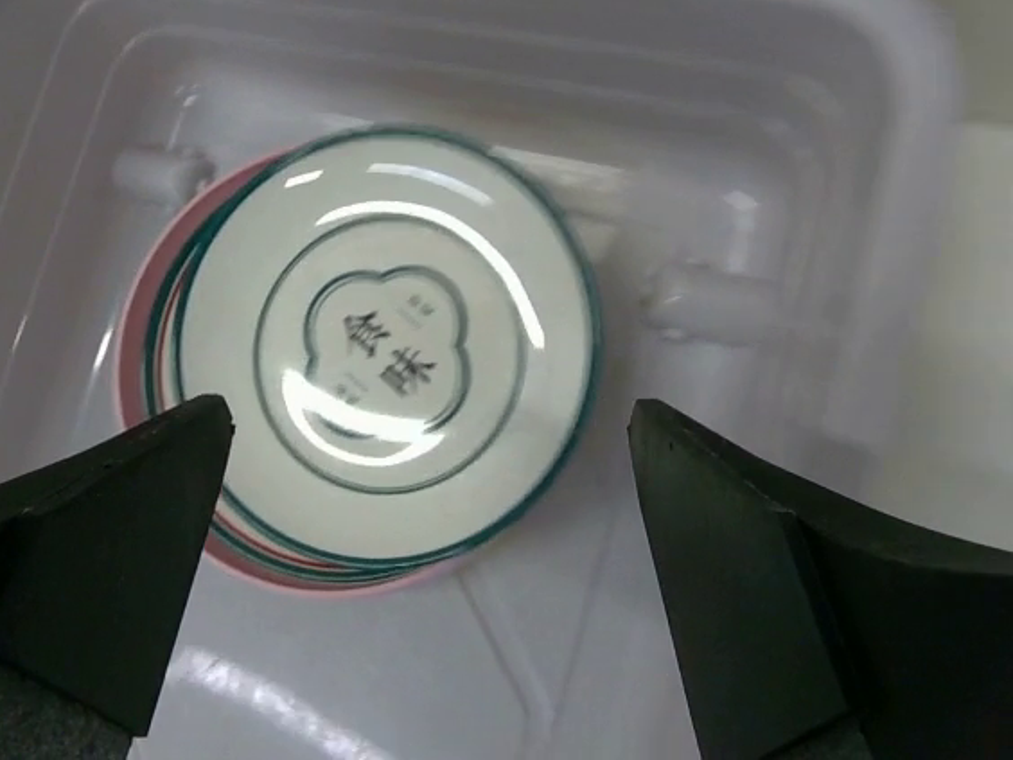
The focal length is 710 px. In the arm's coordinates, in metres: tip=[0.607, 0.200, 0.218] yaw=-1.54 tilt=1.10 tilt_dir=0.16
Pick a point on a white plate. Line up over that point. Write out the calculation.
White plate: pixel (405, 338)
Going straight down, the gripper lands at: (524, 444)
Error right in the image ≈ -0.053 m
Error up in the image ≈ 0.046 m
Image right, in the arm's axes = (cos(yaw), sin(yaw)) = (cos(-1.54), sin(-1.54)) = (0.031, -1.000)
Image up, in the arm's axes = (-sin(yaw), cos(yaw)) = (1.000, 0.031)
Move = error right · image right + error up · image up = -0.053 · (0.031, -1.000) + 0.046 · (1.000, 0.031) = (0.044, 0.054) m
New position = tip + move = (0.607, 0.200) + (0.044, 0.054) = (0.651, 0.254) m
Distance to move = √(0.044² + 0.054²) = 0.070 m
Lined up already (within 0.02 m)? 0.070 ≥ 0.02, so no
